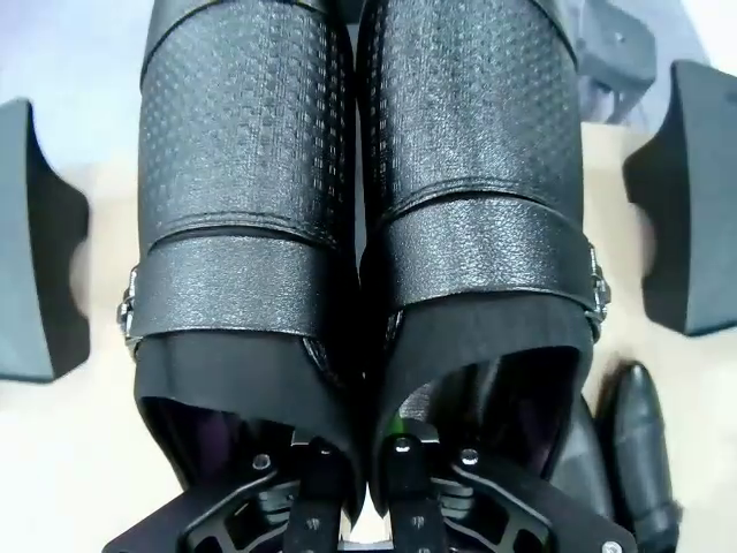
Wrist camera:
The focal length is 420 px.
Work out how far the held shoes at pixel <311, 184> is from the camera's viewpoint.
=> 10.4 cm
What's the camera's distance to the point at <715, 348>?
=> 35.5 cm
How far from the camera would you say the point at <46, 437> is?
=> 33.4 cm
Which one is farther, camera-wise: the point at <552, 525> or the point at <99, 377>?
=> The point at <99, 377>
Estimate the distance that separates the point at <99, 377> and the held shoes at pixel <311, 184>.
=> 36.2 cm
